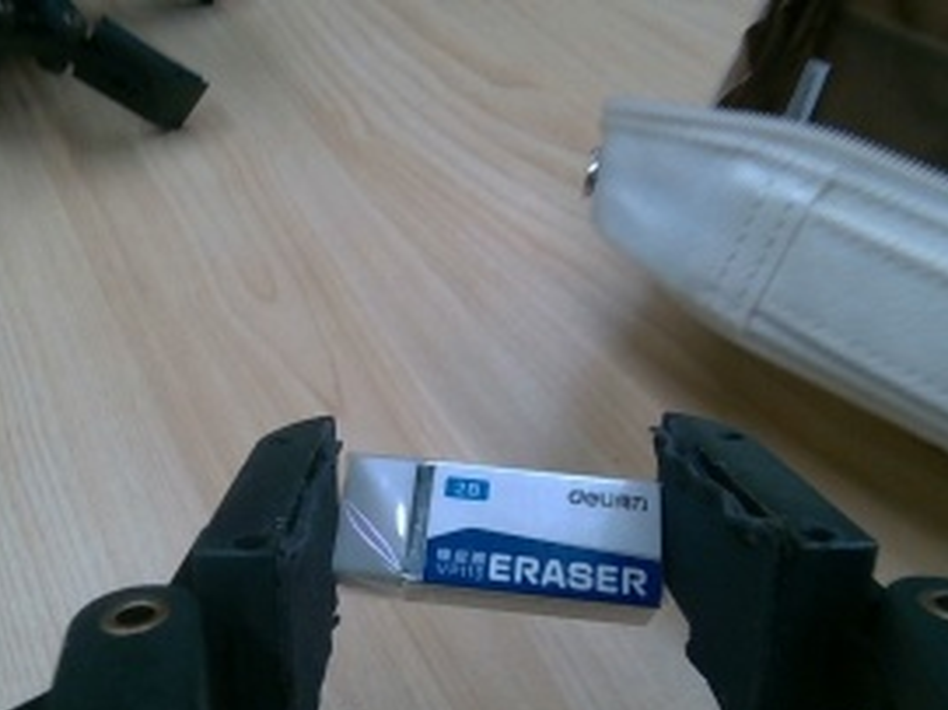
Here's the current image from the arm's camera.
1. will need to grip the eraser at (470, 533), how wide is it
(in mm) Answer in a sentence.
For the eraser at (470, 533), the width is 15 mm.
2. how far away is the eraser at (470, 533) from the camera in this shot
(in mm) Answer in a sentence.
From the viewpoint of this photo, the eraser at (470, 533) is 86 mm away.
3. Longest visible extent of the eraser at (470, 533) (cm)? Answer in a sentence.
A ruler laid along the eraser at (470, 533) would read about 3.6 cm.
